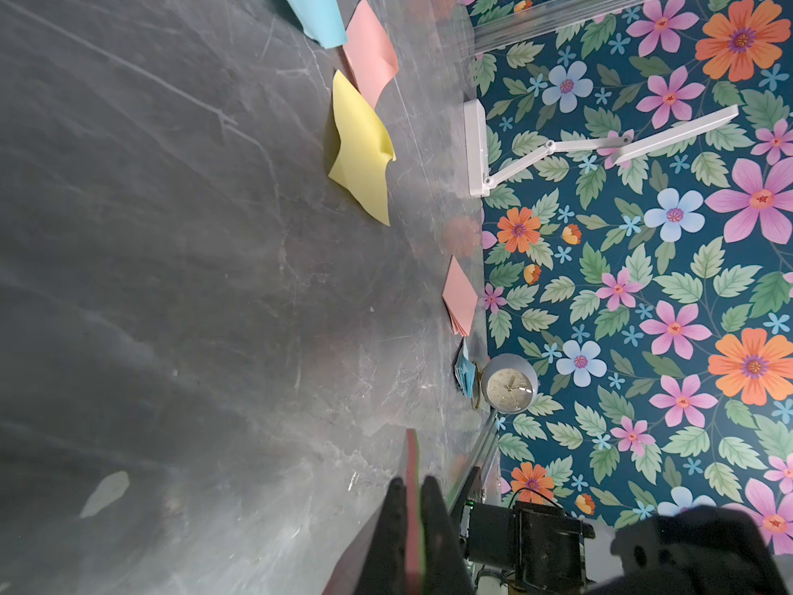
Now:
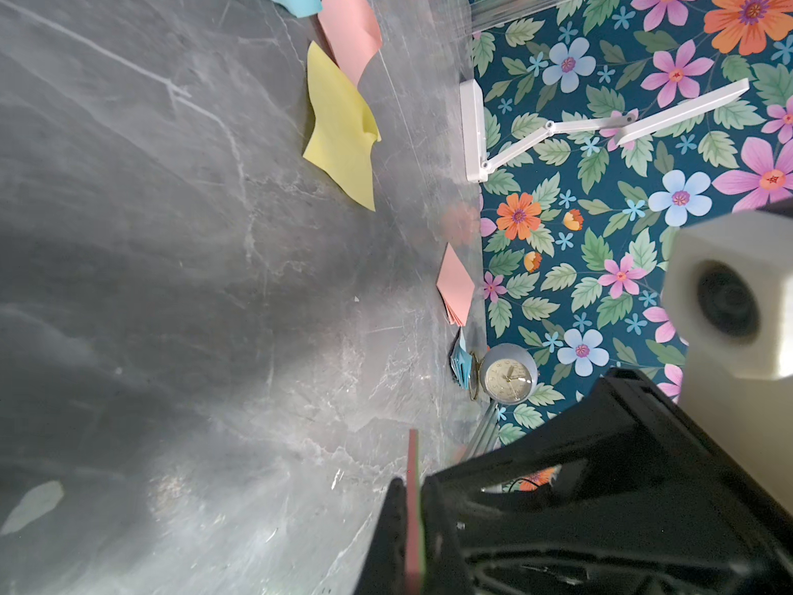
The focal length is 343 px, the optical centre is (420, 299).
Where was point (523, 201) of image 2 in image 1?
[522, 215]
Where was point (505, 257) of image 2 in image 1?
[506, 269]
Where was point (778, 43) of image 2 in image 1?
[765, 71]
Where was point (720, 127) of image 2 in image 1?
[712, 148]
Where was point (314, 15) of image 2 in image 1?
[340, 46]
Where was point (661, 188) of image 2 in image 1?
[656, 205]
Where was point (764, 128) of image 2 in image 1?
[753, 150]
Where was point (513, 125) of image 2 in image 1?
[514, 142]
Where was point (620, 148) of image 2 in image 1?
[617, 166]
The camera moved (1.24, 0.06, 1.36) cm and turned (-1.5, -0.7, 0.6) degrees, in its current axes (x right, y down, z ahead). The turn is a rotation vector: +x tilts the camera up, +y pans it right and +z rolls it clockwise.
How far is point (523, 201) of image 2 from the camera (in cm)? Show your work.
Match in image 1: (522, 215)
Lens distortion: small
Corrected for the turn = (522, 215) rotated by (1.5, 0.7, -0.6) degrees = (526, 204)
Disparity in x = 526 − 523 = 3 px, too small to triangulate
Estimated depth ≈ 69.0 cm
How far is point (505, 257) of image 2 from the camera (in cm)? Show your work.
Match in image 1: (506, 269)
Lens distortion: small
Corrected for the turn = (506, 269) rotated by (1.5, 0.7, -0.6) degrees = (510, 259)
Disparity in x = 510 − 505 = 5 px, too small to triangulate
Estimated depth ≈ 71.2 cm
